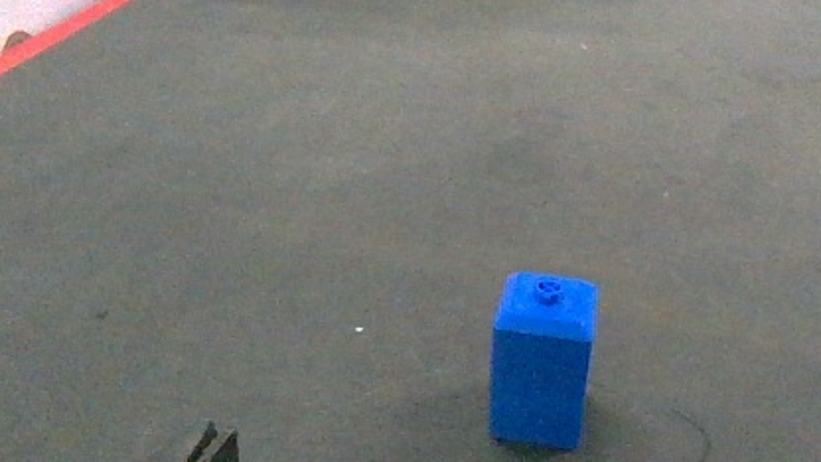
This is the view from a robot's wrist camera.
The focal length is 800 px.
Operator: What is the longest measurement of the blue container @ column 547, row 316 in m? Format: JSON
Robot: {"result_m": 0.083}
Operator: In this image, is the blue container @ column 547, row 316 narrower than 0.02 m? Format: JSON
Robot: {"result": false}
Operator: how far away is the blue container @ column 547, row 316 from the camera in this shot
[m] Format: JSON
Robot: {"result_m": 0.359}
